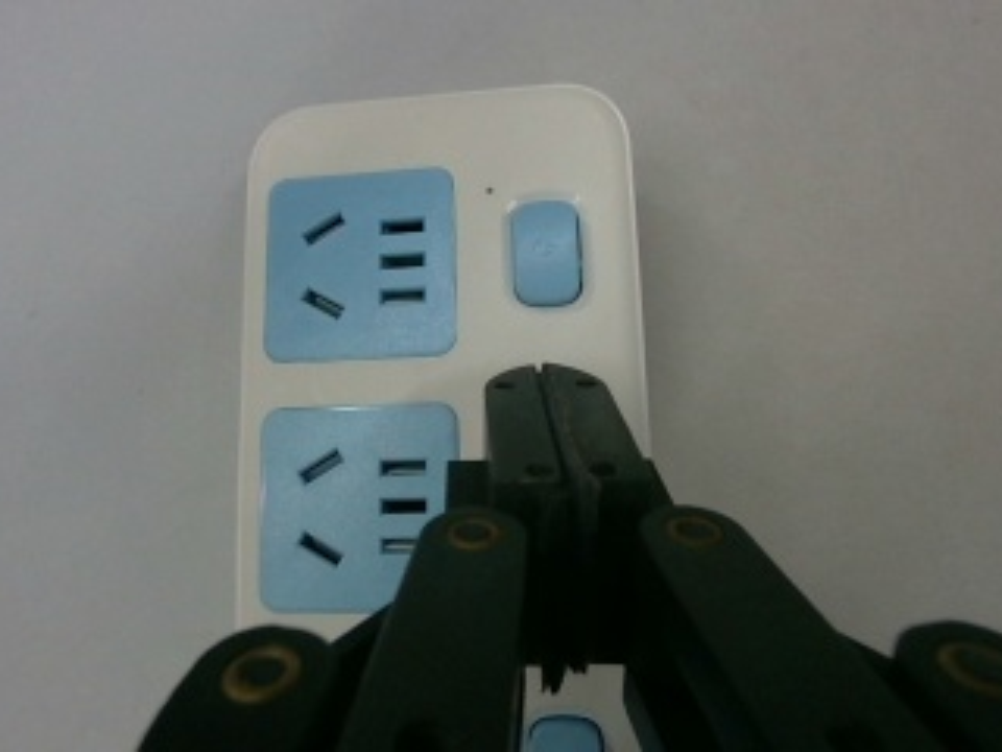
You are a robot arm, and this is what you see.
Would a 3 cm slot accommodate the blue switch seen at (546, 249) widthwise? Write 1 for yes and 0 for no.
1
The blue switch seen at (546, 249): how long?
around 1.9 cm
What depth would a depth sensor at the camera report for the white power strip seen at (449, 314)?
around 12.0 cm
